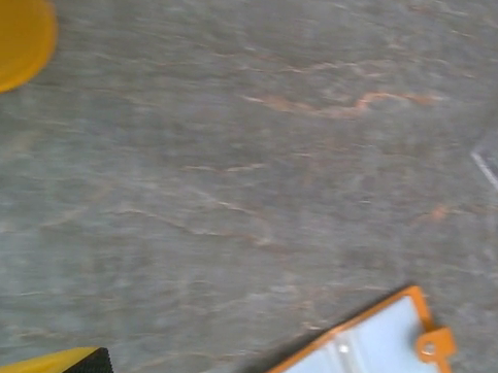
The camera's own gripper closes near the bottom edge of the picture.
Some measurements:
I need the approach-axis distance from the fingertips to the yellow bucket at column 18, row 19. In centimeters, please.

14.9 centimeters

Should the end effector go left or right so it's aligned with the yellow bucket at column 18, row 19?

left

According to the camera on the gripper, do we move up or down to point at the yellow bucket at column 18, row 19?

up

